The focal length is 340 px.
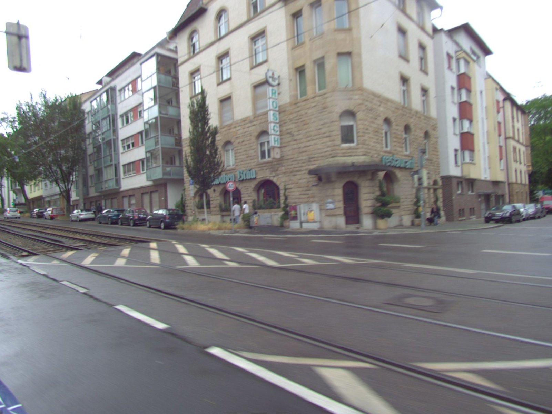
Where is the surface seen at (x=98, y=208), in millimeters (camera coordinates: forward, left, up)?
(40780, 21506, -131)

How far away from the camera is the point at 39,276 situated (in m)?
8.72

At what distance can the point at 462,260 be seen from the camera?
891cm

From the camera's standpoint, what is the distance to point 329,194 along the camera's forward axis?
19824mm

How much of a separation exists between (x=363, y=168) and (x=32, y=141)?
1559 inches

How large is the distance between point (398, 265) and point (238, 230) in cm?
1307

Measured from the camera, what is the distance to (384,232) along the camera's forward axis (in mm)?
17916

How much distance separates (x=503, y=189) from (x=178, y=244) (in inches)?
1782

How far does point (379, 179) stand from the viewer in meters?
20.9

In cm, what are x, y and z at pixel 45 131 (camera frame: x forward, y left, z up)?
(3782, 2620, 832)

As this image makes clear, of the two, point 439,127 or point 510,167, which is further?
point 510,167

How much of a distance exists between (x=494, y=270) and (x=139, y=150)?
115 feet

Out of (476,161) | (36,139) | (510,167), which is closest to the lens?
(476,161)

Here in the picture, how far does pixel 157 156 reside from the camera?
34696 millimetres

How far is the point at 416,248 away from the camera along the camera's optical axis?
37.4 feet

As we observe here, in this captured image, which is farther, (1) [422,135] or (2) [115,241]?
(1) [422,135]

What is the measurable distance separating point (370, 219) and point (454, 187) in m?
15.5

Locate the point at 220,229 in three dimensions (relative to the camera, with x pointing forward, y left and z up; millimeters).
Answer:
(20406, 3304, -1303)

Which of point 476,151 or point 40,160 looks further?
point 40,160

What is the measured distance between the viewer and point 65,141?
42.7 meters

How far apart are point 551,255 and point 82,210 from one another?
44.5m

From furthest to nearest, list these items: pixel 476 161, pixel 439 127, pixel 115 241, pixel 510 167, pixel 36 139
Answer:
pixel 510 167 > pixel 36 139 > pixel 476 161 > pixel 439 127 > pixel 115 241

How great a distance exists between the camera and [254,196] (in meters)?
24.5
